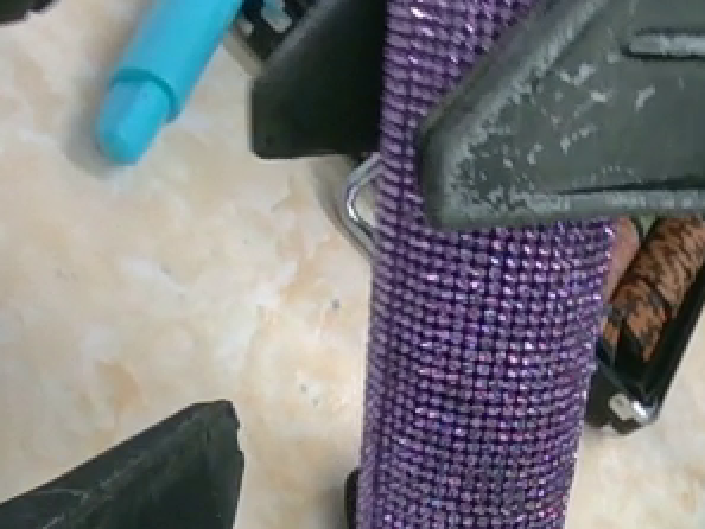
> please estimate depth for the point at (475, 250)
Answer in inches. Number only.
6.0
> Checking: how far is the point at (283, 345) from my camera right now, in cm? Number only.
45.4
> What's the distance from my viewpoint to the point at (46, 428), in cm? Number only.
37.6
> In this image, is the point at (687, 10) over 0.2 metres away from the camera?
No
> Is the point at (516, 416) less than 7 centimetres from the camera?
No
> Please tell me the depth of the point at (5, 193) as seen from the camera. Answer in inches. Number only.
16.3
